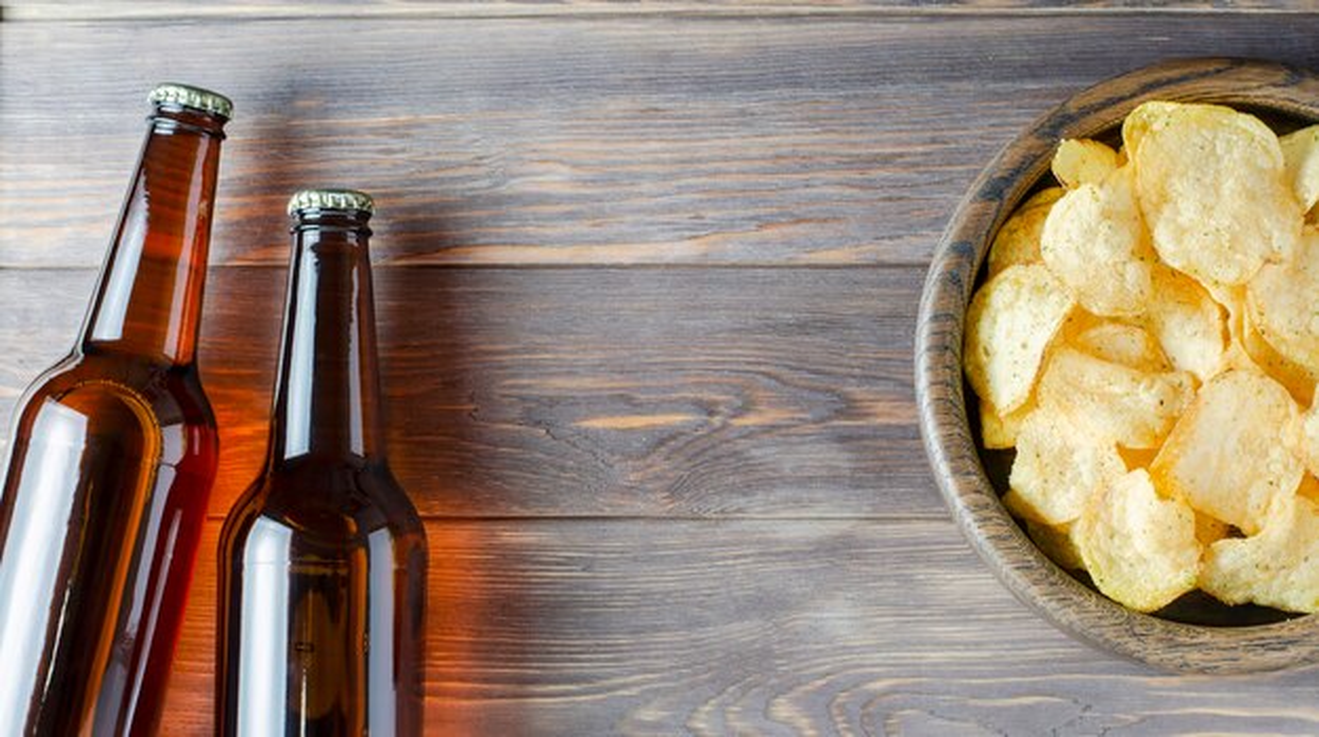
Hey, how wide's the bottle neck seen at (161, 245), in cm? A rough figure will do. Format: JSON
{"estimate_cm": 3}
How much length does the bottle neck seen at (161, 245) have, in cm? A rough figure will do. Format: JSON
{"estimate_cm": 8}
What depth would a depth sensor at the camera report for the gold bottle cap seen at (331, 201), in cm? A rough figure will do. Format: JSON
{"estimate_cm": 67}
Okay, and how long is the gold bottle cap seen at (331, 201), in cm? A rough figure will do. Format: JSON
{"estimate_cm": 3}
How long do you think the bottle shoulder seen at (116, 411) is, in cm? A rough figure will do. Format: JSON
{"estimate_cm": 6}
